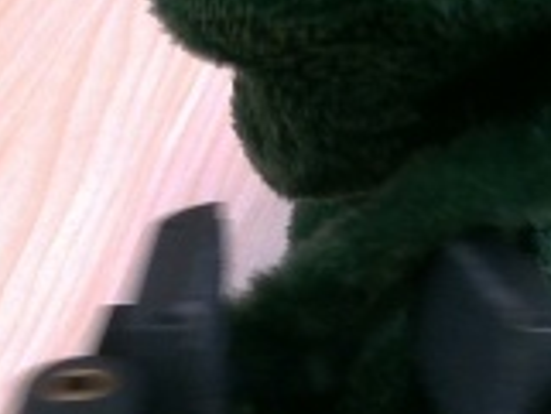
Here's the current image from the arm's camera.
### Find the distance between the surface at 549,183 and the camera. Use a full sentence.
Seen from the camera, the surface at 549,183 lies at a depth of 85 millimeters.

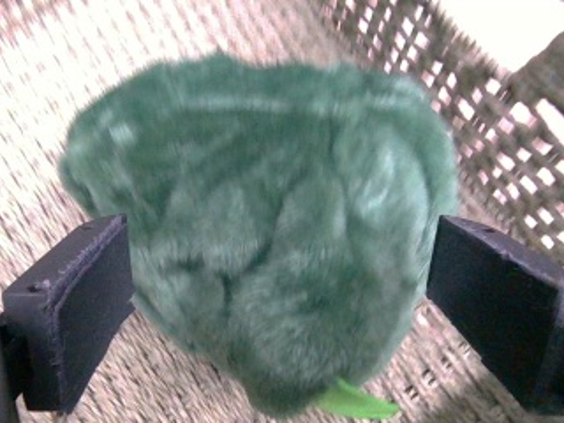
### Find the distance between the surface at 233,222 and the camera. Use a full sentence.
Seen from the camera, the surface at 233,222 lies at a depth of 160 millimeters.

